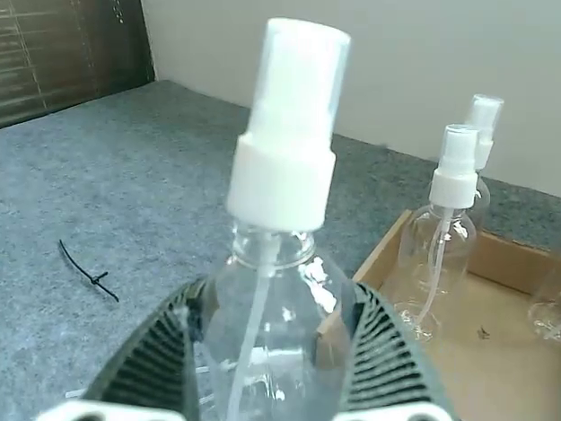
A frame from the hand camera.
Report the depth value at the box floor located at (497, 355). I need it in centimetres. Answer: The box floor located at (497, 355) sits about 26.3 centimetres away.
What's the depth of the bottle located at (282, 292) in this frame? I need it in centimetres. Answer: 10.3 centimetres from the camera.
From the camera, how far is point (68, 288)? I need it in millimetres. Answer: 327 millimetres or so.
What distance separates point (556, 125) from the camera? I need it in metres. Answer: About 0.383 metres from the camera.
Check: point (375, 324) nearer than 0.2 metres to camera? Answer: yes
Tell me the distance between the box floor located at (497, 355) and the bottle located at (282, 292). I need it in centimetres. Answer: My estimate is 22.7 centimetres.
